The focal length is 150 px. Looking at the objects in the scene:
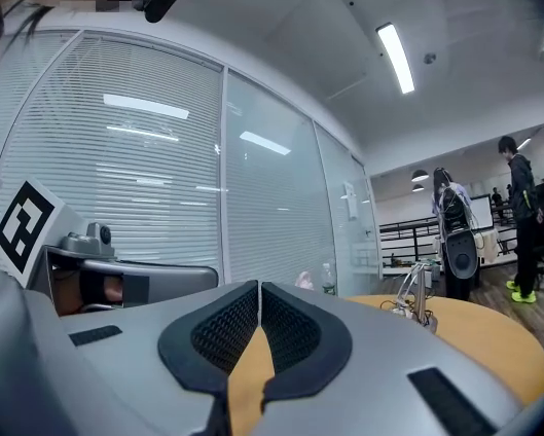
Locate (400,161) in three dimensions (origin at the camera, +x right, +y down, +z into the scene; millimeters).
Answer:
(2525, -1027, 2462)

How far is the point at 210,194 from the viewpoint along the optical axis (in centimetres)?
69.4

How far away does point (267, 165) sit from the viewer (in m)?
0.96

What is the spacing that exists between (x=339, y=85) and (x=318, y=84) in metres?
0.51

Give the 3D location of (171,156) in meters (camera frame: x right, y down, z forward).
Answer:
(-0.453, -0.271, 0.584)

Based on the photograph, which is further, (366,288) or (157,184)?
(366,288)

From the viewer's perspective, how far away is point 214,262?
67.3 cm

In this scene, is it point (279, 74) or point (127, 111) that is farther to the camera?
point (279, 74)

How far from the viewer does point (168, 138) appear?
0.57 metres

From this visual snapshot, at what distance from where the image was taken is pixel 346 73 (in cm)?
186.8

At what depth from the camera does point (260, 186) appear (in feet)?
2.95

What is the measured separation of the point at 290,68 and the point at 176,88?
169.1 cm

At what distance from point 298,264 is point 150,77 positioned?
145.7cm

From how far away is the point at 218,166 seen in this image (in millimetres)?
728

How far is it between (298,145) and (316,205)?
0.54 metres

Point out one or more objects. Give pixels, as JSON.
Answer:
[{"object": "small silvery metal stand", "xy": [412, 301]}]

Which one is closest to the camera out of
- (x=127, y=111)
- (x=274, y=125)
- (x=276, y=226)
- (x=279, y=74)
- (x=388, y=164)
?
(x=127, y=111)

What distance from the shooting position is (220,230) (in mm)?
699
